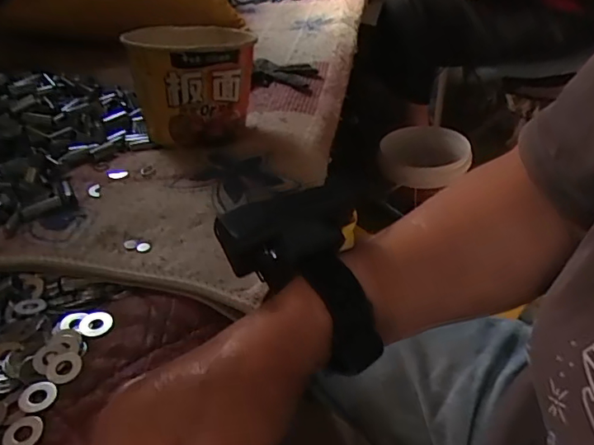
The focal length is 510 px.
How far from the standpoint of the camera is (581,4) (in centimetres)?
108.6

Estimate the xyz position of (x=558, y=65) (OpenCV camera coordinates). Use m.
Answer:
(0.626, -0.377, 1.234)

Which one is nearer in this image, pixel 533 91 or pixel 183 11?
pixel 183 11

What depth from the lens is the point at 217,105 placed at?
546 mm

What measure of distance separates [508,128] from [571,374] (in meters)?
1.395

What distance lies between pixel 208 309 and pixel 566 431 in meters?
0.246

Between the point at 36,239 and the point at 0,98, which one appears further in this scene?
the point at 0,98

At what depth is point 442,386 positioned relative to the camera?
38.8cm

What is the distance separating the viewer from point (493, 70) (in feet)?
4.051

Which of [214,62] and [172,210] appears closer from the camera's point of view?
[172,210]

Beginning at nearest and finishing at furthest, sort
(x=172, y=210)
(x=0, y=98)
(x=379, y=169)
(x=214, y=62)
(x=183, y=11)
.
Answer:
(x=172, y=210), (x=214, y=62), (x=0, y=98), (x=183, y=11), (x=379, y=169)

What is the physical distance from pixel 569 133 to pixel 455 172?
0.879 meters

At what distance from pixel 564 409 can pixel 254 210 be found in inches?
6.22

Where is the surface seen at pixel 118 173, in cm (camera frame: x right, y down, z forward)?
(-18.0, -5.0, 52.0)

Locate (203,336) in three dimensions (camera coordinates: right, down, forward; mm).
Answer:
(-65, 80, 359)

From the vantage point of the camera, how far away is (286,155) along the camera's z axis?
550 mm

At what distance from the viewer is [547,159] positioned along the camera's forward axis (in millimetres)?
278

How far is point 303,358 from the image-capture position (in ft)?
0.729

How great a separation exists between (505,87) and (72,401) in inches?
48.97

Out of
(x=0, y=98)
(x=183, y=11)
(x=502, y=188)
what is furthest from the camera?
(x=183, y=11)

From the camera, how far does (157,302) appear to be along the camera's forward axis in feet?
1.226

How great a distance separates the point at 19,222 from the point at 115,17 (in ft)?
2.431

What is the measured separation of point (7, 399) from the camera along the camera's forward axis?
1.031 ft
